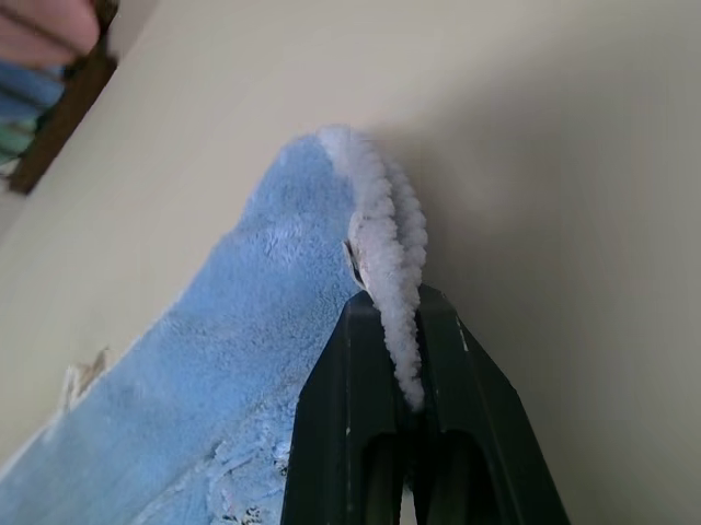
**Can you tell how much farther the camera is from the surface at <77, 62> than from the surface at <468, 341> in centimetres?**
How much farther the surface at <77, 62> is than the surface at <468, 341> from the camera: 35.8 cm.

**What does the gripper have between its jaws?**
It has the fluffy edge of a piece of cloth between its jaws.

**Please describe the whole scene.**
A dark gripper is pinching the pale, fluffy border of a soft blue cloth in front of a plain cream surface. In the upper left corner there is a brown bar or frame with pink, blue and green things behind it. The view is tilted, and a soft shadow falls on the surface to the right.

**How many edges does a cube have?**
Twelve edges

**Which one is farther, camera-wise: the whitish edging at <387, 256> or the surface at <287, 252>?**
Comparing the whitish edging at <387, 256> with the surface at <287, 252>, the object at greater depth is the surface at <287, 252>.

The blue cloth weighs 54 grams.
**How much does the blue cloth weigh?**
The blue cloth weighs 54 grams.

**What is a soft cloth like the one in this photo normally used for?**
Wiping or drying things

